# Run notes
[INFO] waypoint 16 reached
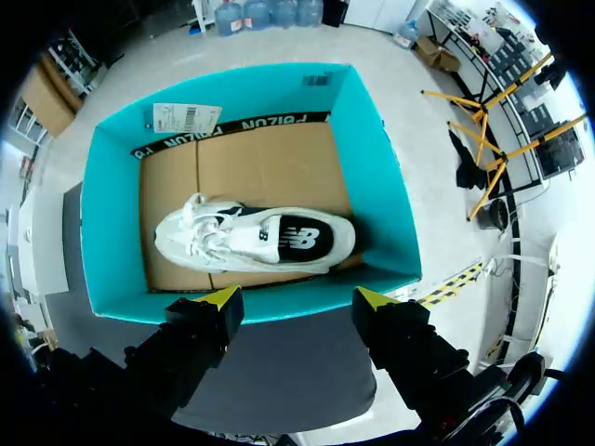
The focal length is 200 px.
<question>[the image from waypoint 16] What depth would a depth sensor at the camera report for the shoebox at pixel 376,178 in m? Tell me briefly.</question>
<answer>Maybe 0.228 m.</answer>
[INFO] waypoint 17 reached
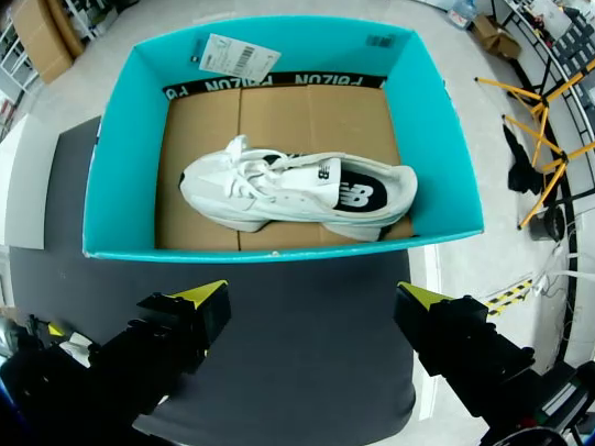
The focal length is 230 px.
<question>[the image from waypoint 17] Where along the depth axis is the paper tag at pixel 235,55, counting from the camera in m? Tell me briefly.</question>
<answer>0.263 m.</answer>
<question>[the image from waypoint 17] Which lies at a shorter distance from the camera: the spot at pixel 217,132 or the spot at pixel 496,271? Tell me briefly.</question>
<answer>I'd say the spot at pixel 217,132.</answer>
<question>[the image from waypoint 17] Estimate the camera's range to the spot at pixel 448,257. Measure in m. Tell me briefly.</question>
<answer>1.094 m from the camera.</answer>
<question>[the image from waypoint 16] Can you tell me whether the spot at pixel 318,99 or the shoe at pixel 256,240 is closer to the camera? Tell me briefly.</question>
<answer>It's the shoe at pixel 256,240.</answer>
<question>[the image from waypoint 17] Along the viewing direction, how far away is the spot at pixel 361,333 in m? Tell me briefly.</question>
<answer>Estimated at 0.308 m.</answer>
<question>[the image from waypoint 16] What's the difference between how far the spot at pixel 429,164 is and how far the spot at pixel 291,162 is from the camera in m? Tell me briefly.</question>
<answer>It's 0.922 m farther away.</answer>
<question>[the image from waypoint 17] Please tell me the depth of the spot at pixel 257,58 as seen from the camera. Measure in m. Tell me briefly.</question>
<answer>Maybe 0.276 m.</answer>
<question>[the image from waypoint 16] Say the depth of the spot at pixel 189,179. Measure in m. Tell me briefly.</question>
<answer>It's roughly 0.305 m from the lens.</answer>
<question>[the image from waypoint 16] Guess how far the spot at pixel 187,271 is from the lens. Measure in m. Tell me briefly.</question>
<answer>I'd estimate 0.284 m.</answer>
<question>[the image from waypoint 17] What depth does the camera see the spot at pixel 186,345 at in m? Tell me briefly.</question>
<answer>The depth is 0.072 m.</answer>
